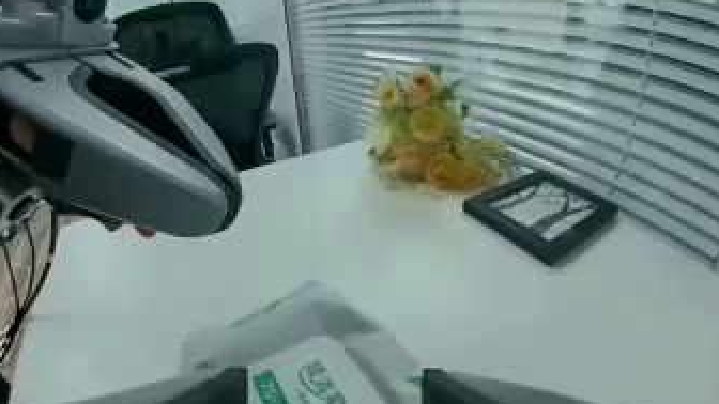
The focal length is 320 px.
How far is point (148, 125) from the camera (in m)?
0.14
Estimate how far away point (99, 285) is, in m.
0.29
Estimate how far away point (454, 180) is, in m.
0.40
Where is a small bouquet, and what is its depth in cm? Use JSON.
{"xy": [420, 142], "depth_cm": 39.1}
